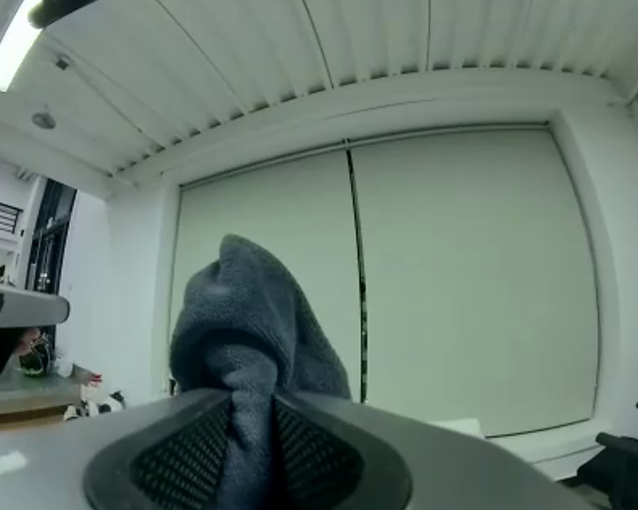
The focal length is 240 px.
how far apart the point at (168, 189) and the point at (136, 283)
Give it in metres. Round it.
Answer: 0.99 m
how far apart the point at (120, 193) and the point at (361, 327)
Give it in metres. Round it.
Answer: 2.92 m
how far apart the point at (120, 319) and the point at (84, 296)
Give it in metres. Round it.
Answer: 0.89 m
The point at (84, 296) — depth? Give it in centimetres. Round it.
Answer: 196 cm
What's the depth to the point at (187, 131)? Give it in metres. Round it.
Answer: 1.83 m
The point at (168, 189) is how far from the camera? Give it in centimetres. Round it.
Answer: 203 cm
